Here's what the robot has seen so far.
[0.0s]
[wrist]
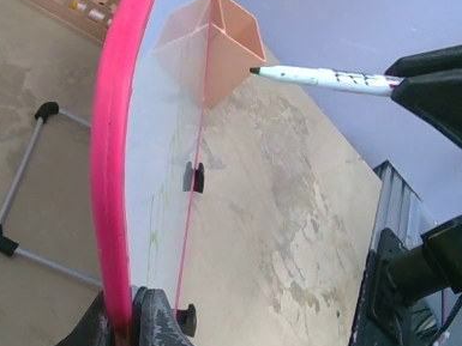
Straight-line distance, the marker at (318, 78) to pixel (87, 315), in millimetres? 193 mm
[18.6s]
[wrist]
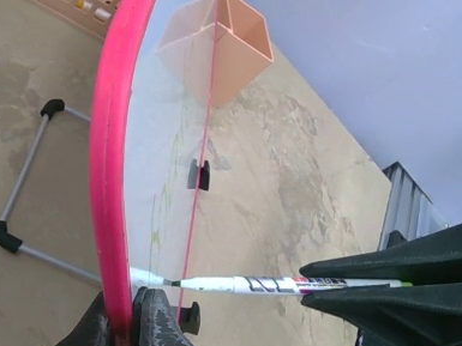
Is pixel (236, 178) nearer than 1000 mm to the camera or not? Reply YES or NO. YES
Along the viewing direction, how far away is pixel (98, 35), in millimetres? 543 mm
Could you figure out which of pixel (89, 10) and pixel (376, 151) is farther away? pixel (376, 151)
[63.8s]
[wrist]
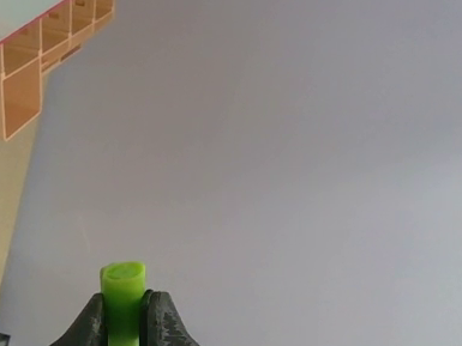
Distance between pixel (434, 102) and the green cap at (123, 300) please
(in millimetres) 767 mm
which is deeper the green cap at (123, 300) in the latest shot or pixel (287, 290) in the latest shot pixel (287, 290) in the latest shot
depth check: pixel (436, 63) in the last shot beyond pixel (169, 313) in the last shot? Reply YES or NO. YES
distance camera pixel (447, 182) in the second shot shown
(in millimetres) 939 mm
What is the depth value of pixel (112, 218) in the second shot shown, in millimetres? 96 mm
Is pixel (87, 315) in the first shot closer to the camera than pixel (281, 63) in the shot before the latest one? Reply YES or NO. YES
